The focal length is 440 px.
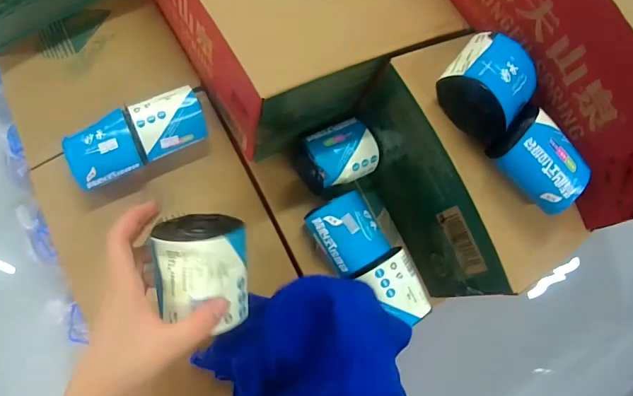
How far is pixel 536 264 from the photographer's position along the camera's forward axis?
401mm

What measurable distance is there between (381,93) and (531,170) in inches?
7.23

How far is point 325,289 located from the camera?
1.087 ft

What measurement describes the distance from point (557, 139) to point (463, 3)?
0.659 feet

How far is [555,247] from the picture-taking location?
0.412 m

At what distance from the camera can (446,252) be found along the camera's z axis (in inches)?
19.01

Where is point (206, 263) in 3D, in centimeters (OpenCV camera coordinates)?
(-8.0, 4.7, 30.8)

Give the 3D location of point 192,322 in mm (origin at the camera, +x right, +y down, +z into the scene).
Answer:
(-89, 89, 294)

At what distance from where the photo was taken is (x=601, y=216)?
406 millimetres

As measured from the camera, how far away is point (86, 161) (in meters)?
0.447

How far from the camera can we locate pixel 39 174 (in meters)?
0.486

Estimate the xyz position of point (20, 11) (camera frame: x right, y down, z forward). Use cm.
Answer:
(-40.4, -29.5, 48.3)

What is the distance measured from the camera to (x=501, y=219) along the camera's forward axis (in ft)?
1.318

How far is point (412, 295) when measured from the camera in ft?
1.574
